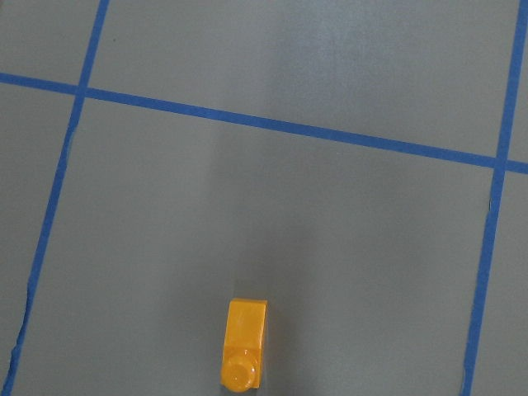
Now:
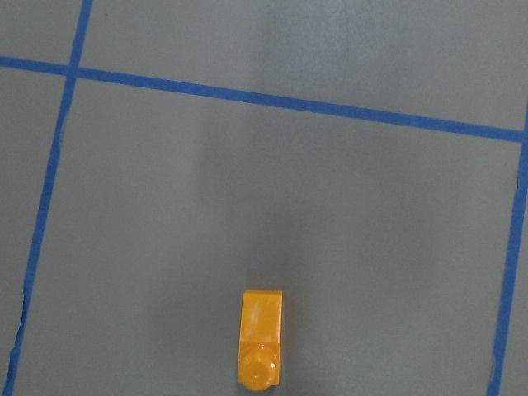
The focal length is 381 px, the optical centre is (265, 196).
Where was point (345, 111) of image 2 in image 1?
[330, 135]
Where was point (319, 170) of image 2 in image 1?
[305, 188]
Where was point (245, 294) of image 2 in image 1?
[232, 303]
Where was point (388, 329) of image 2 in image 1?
[365, 340]
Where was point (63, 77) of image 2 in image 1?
[73, 97]
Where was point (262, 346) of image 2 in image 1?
[245, 351]
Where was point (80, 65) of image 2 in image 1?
[89, 86]
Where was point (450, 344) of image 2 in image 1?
[423, 356]
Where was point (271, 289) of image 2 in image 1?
[257, 298]
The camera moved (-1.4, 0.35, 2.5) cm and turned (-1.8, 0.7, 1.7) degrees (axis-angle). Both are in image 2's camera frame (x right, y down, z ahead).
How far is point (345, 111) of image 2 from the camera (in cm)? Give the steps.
In image 1: (330, 135)
Lens distortion: small
With the camera's turn undone = (330, 135) rotated by (1.8, -0.7, -1.7) degrees = (324, 121)
Shift in x = 324 - 345 = -21 px
Pixels from centre = 324 - 265 = 59 px
Depth = (focal length × move right - pixels from centre × move ahead) / shift = (381 × (-1.4) - 59 × 2.5) / (-21) = (-533.4 - 147.5) / (-21) = -680.9 / (-21) = 32.4 cm
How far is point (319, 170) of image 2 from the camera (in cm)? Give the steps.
In image 1: (305, 188)
Lens distortion: small
With the camera's turn undone = (305, 188) rotated by (1.8, -0.7, -1.7) degrees = (300, 175)
Shift in x = 300 - 319 = -19 px
Pixels from centre = 300 - 265 = 35 px
Depth = (focal length × move right - pixels from centre × move ahead) / shift = (381 × (-1.4) - 35 × 2.5) / (-19) = (-533.4 - 87.5) / (-19) = -620.9 / (-19) = 32.7 cm
